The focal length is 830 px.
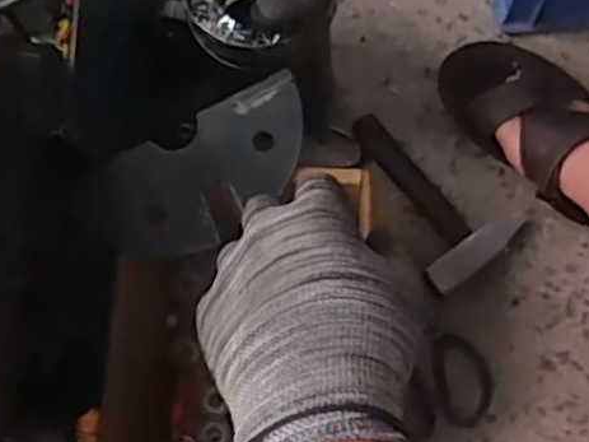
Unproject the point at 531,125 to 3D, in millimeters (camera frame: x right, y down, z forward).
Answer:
(226, -91, 782)

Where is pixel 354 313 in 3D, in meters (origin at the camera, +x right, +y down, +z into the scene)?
(0.024, 0.037, 0.330)

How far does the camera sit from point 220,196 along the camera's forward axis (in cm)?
62.5

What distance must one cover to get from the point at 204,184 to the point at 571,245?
0.397 metres

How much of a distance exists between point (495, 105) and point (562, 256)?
6.51 inches

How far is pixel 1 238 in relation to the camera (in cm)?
49.5

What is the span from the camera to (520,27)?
86.1 cm

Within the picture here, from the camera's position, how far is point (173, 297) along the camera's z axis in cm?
77.8

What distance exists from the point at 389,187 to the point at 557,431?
28.5 cm

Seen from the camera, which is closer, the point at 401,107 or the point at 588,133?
the point at 588,133

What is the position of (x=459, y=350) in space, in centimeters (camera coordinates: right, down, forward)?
(16.0, 12.6, 79.8)

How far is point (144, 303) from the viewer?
77.0 centimetres

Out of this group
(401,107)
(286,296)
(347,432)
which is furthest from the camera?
(401,107)

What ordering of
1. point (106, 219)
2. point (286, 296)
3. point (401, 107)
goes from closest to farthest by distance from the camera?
point (286, 296) → point (106, 219) → point (401, 107)

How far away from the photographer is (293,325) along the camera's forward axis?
33.0 cm

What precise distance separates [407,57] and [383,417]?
62.7 cm

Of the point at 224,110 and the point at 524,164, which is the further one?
the point at 524,164

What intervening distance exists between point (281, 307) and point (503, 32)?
2.033ft

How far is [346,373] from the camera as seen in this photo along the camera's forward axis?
12.03 inches

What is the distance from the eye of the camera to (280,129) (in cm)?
64.1

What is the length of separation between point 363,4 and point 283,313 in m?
0.618

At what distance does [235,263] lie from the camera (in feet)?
1.222
